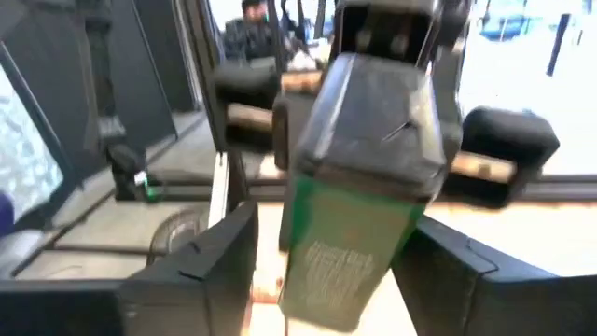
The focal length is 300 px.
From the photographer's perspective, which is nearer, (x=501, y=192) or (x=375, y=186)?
(x=375, y=186)

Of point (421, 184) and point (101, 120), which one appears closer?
point (421, 184)

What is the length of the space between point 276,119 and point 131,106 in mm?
3187

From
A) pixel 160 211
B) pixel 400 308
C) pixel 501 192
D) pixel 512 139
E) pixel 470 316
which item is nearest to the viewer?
pixel 470 316

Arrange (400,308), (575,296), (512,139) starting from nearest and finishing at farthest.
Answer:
(575,296) < (512,139) < (400,308)

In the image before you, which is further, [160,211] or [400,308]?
[160,211]

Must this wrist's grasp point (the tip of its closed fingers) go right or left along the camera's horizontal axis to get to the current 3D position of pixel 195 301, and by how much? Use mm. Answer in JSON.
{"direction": "left", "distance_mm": 29}

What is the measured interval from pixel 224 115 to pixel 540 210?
52.3 cm

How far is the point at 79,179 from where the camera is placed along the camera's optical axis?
2.569 m

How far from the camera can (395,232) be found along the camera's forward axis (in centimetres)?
7.1

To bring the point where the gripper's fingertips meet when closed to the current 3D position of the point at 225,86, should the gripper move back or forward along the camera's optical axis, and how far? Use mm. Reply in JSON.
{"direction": "forward", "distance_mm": 66}

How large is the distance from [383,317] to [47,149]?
274.5 cm

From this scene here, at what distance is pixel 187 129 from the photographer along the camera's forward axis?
3577mm

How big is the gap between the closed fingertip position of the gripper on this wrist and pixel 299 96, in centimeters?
8.3

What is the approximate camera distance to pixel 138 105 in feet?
9.698

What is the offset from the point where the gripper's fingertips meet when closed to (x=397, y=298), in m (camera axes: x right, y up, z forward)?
(0.113, -0.143, 0.259)

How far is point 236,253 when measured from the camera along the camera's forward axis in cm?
7.9

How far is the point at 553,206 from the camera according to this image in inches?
18.73

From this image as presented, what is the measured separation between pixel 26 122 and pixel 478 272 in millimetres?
2798

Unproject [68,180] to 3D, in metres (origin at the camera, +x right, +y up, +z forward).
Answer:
(-1.848, -0.118, 2.431)

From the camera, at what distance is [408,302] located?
8.7 centimetres

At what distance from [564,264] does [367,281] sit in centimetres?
44.6

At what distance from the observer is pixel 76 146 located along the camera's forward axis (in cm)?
252.7

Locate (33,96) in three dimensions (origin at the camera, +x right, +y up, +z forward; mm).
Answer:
(-1910, 502, 2173)

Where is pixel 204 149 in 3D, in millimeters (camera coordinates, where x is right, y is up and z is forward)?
(-922, 163, 3038)

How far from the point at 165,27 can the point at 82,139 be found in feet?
4.551

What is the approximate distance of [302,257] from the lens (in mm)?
83
